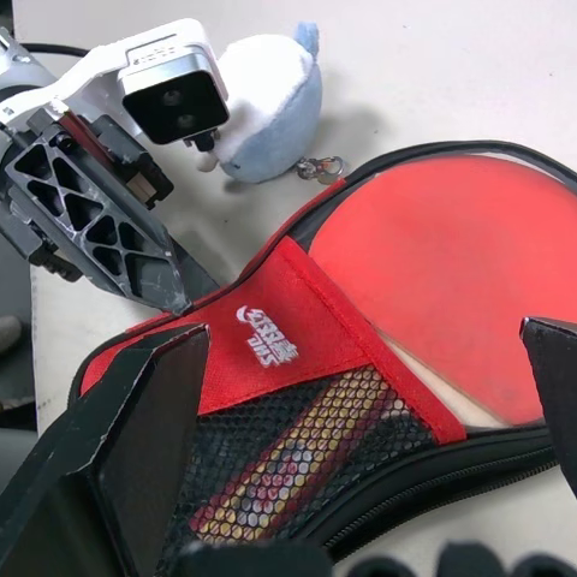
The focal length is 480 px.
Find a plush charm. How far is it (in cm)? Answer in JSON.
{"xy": [272, 77], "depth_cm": 25.6}
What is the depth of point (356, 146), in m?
0.323
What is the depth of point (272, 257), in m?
0.238
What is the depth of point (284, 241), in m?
0.244
